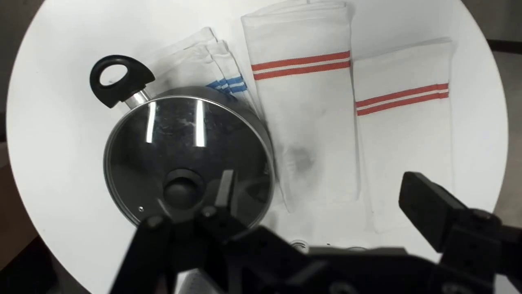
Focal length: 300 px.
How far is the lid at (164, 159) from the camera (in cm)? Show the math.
Actual size ~ 23.6 cm
Edge pixels: (105, 159), (267, 161)
Size in pixels = sqrt((267 - 105)**2 + (161 - 159)**2) = 162 px
Depth = focal length * actual size / size in pixels = 300 * 23.6 / 162 = 43.7 cm
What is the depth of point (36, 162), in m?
0.557
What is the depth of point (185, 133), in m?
0.401
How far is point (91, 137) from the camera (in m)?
0.533
